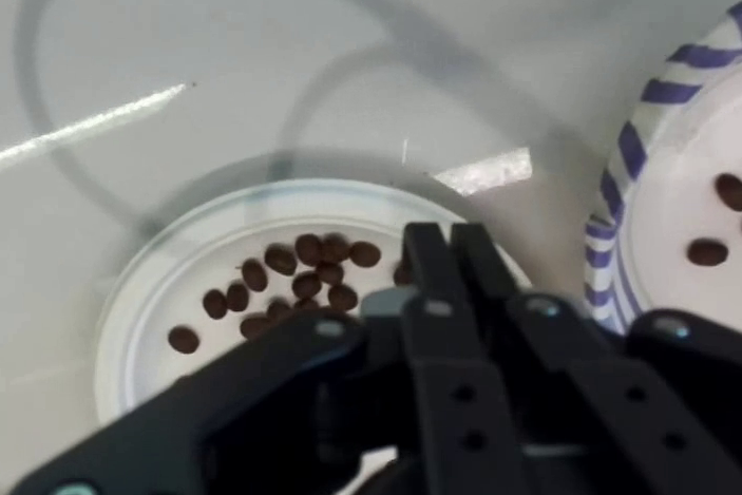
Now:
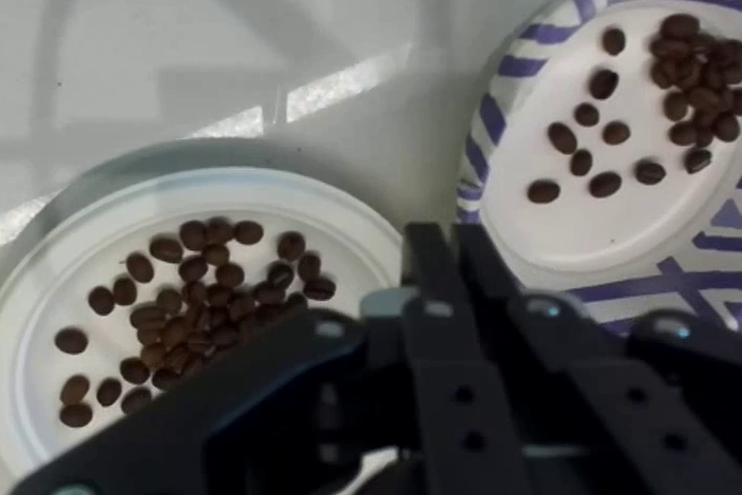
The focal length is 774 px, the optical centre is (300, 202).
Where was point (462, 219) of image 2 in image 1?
[591, 259]
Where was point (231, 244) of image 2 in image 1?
[346, 264]
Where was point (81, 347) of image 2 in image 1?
[193, 348]
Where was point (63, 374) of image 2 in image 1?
[174, 372]
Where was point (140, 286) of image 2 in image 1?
[253, 294]
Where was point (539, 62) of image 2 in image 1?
[691, 88]
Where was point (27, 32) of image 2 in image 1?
[172, 32]
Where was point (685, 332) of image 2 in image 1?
on the gripper
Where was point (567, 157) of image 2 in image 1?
[738, 215]
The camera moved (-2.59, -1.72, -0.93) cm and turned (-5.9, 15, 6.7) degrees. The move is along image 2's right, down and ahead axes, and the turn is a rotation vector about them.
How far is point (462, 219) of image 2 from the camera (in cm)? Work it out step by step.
Same point in image 1: (591, 259)
Lens distortion: small
With the camera's turn undone = (591, 259) rotated by (5.9, -15, -6.7) degrees = (376, 157)
Disparity in x = 376 - 462 = -86 px
Pixels from centre = 376 - 300 = 76 px
Depth = (focal length * move right - pixels from centre * move ahead) / disparity = (774 * (-2.59) - 76 * (-0.93)) / (-86) = (-2004.66 - (-70.68)) / (-86) = -1933.98 / (-86) = 22.5 cm
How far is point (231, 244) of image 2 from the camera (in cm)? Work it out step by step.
Same point in image 1: (346, 264)
Lens distortion: small
With the camera's turn undone = (346, 264) rotated by (5.9, -15, -6.7) degrees = (144, 190)
Disparity in x = 144 - 231 = -87 px
Pixels from centre = 144 - 300 = -156 px
Depth = (focal length * move right - pixels from centre * move ahead) / disparity = (774 * (-2.59) - (-156) * (-0.93)) / (-87) = (-2004.66 - 145.08) / (-87) = -2149.74 / (-87) = 24.7 cm
